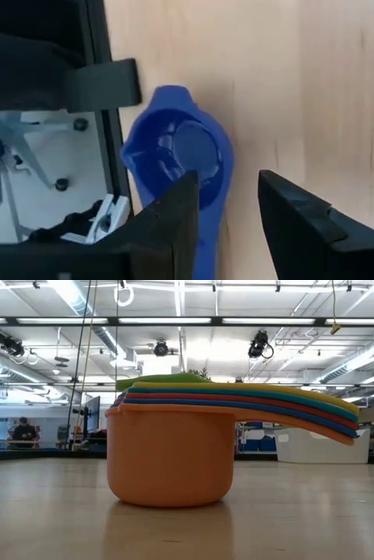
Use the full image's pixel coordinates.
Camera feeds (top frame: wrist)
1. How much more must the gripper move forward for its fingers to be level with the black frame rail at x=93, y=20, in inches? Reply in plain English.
Along the gripper's pointing direction, the black frame rail at x=93, y=20 lies ahead of the fingertips by 3.3 in.
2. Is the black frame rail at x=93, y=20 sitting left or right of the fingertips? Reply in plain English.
The black frame rail at x=93, y=20 is positioned to the gripper's left.
